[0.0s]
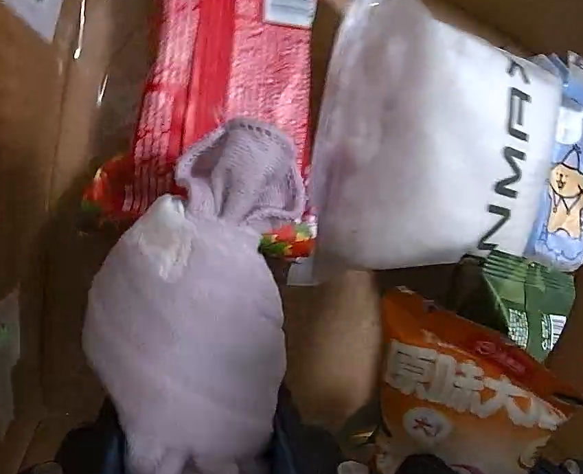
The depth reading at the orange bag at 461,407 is 4.0 inches.
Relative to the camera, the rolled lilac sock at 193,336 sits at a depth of 3.1 inches.
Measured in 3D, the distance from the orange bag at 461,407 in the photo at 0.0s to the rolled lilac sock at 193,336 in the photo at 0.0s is 2.9 inches.
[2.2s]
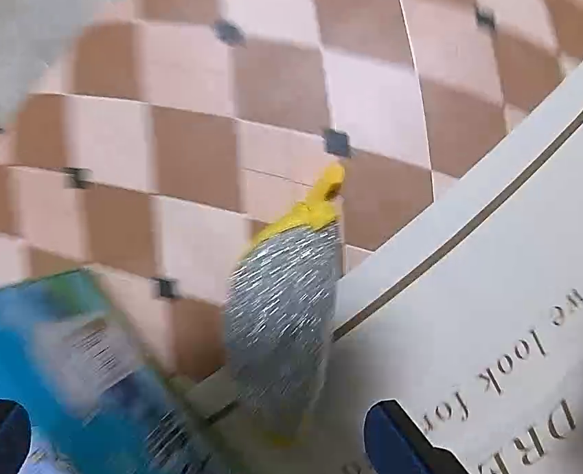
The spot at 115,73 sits 8.1 inches from the camera.
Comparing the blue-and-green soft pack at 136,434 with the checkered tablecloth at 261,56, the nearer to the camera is the blue-and-green soft pack.
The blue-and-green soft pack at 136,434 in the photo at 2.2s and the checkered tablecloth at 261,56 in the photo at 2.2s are 7.6 inches apart.
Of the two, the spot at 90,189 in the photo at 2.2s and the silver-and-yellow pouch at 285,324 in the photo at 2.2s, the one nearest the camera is the silver-and-yellow pouch at 285,324 in the photo at 2.2s.
